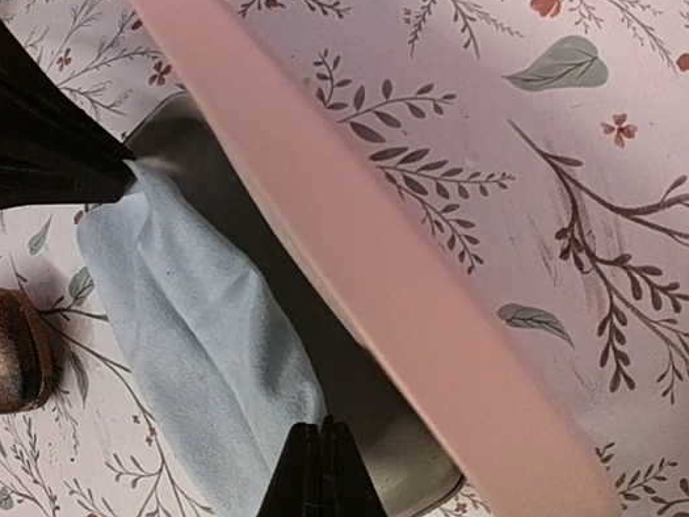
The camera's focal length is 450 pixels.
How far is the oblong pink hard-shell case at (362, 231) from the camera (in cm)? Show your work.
True size ≈ 1.4 cm
Opposite edges: (307, 275), (398, 203)
Size in pixels = √((398 - 307)² + (275 - 203)²) = 116 px
Distance from the camera = focal length × true size / size in pixels = 450 × 1.4 / 116 = 5.4 cm
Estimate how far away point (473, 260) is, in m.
0.125
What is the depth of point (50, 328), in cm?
18.6
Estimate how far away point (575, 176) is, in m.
0.117
